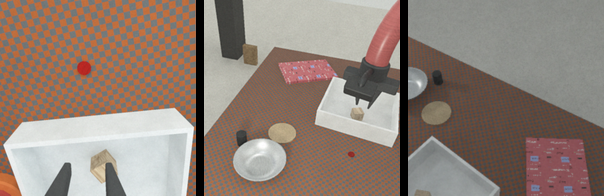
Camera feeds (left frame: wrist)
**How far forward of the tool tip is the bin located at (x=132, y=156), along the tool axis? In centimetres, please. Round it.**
Roughly 14 centimetres.

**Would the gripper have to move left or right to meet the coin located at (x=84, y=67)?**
Left.

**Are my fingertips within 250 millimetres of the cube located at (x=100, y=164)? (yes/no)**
Yes.

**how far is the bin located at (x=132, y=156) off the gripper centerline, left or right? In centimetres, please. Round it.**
7 centimetres right.

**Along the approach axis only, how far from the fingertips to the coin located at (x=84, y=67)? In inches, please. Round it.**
Roughly 6 inches.

